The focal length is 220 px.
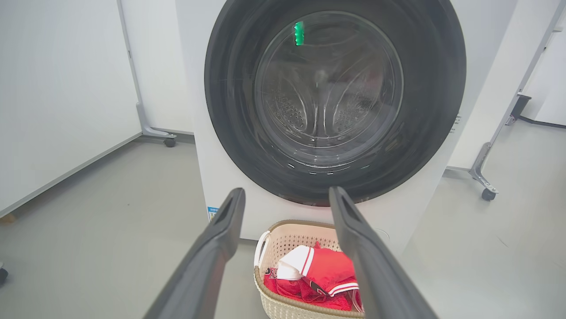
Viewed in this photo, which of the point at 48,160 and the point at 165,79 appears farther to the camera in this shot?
the point at 165,79

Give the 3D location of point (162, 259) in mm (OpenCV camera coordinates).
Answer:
(-310, 226, 534)

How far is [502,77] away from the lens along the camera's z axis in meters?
0.880

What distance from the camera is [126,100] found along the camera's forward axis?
1.011 m

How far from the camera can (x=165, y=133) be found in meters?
1.132

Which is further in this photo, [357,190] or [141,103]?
[141,103]

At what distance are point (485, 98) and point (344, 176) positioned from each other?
0.935 meters

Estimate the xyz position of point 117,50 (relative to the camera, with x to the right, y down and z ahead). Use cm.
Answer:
(-73.2, -52.5, 90.4)

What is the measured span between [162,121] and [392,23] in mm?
1131

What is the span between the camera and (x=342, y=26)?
0.394 metres

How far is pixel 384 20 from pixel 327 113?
20.5 cm

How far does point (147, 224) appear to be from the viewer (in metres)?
0.616

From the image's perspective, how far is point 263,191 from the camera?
0.576m

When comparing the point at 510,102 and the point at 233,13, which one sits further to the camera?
the point at 510,102

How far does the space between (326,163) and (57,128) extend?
3.188 ft

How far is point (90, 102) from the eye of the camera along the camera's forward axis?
84.6cm

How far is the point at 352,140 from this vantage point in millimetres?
511

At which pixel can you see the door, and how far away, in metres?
(334, 102), 0.493 metres
